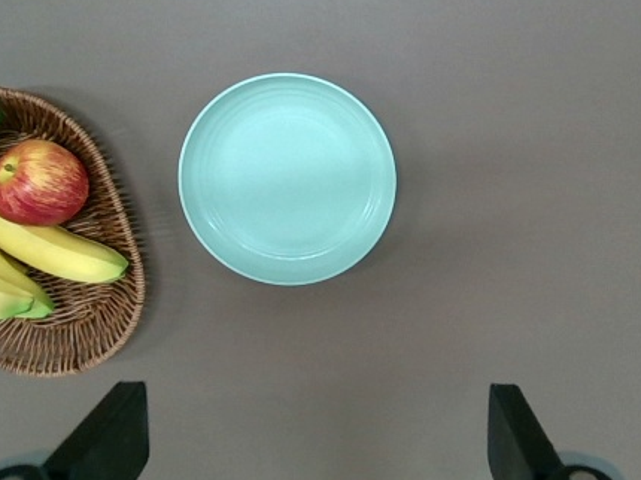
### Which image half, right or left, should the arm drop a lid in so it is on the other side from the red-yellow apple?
Right.

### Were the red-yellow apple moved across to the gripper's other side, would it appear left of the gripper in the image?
No.

